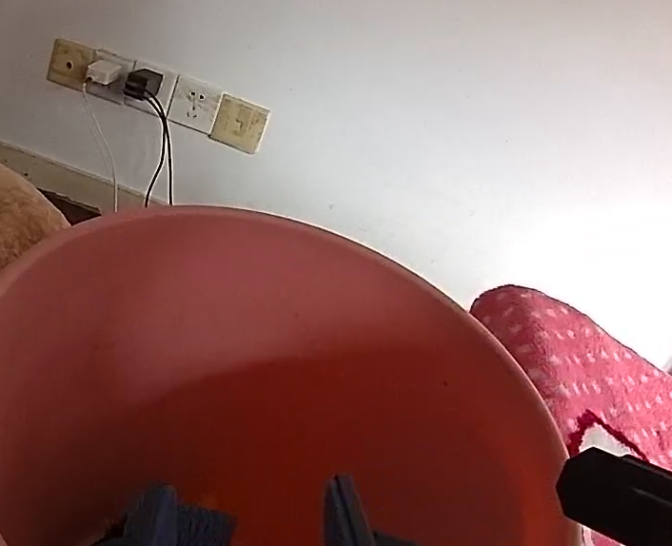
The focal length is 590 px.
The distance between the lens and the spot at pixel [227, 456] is 305 millimetres.
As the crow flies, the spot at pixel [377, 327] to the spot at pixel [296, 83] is 760 millimetres.
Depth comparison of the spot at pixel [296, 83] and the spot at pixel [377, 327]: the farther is the spot at pixel [296, 83].
